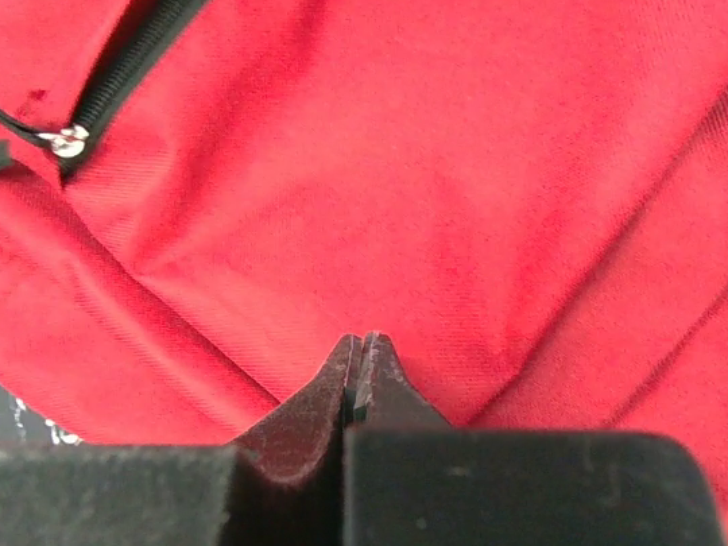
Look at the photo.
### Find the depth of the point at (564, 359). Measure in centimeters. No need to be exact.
17 centimetres

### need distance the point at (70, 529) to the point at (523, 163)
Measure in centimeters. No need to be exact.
15 centimetres

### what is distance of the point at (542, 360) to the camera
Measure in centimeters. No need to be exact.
17 centimetres

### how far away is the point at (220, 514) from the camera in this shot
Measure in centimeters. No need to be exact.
3 centimetres

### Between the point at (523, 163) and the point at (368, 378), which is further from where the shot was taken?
the point at (523, 163)

